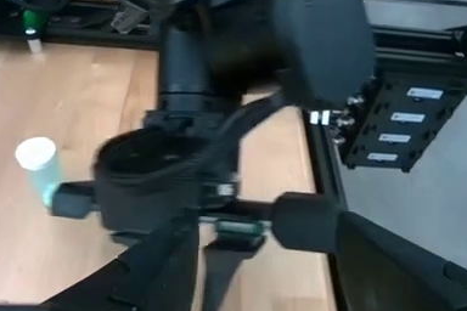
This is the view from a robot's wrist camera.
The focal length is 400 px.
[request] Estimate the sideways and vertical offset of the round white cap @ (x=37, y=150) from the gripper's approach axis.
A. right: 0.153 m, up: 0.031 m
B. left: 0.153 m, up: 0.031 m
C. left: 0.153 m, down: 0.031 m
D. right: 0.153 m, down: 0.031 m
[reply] C
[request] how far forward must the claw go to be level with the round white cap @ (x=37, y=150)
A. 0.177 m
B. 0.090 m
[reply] A
